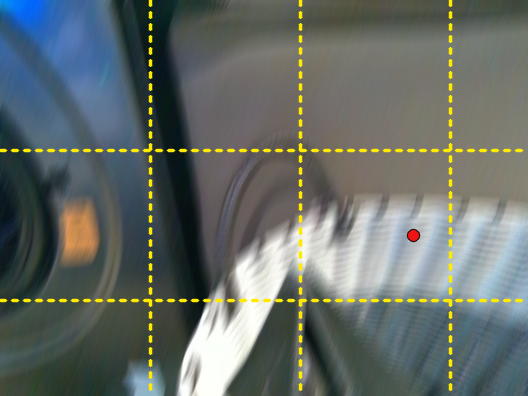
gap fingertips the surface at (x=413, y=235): 10.4 in
